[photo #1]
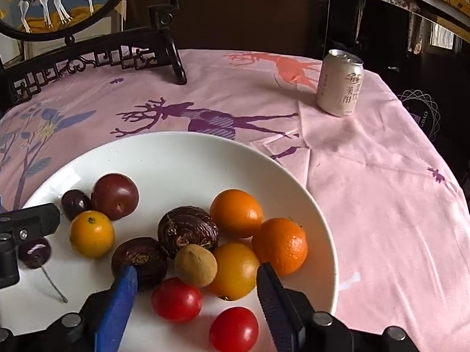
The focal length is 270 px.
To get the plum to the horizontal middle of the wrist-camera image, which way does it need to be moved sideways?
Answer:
right
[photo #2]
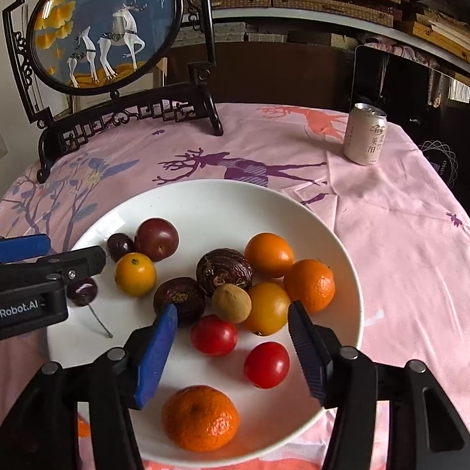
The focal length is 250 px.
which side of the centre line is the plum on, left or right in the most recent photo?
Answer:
left
